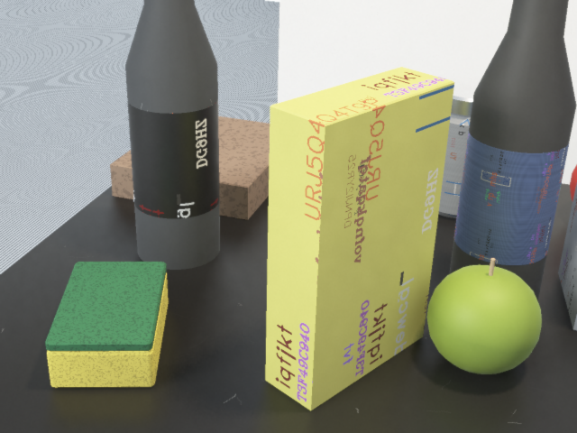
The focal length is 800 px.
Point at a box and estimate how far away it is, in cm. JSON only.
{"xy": [352, 227], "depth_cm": 40.1}
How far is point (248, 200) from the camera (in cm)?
62.4
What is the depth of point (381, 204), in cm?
41.3
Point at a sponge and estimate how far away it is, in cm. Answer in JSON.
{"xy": [109, 326], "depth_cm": 44.4}
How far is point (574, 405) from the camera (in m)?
0.443
